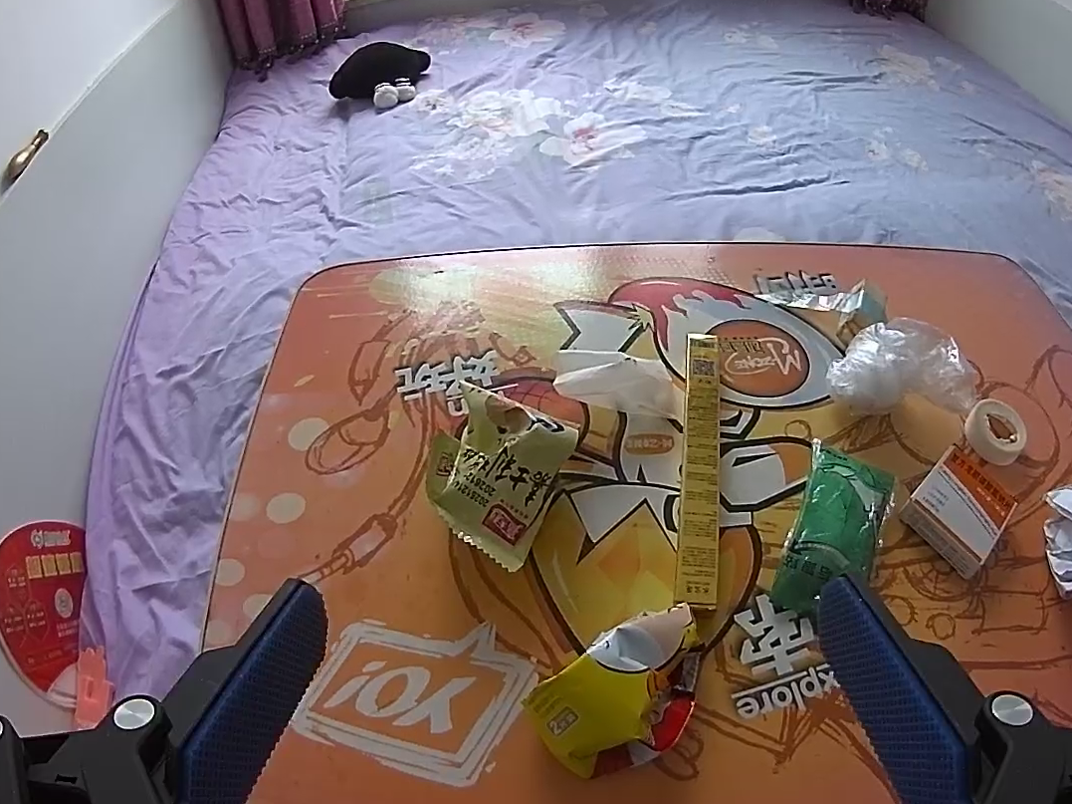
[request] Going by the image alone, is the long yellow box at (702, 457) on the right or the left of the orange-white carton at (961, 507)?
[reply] left
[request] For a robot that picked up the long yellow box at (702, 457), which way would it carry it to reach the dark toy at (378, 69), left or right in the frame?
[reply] left
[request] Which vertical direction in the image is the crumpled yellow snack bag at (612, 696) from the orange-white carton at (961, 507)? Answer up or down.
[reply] down
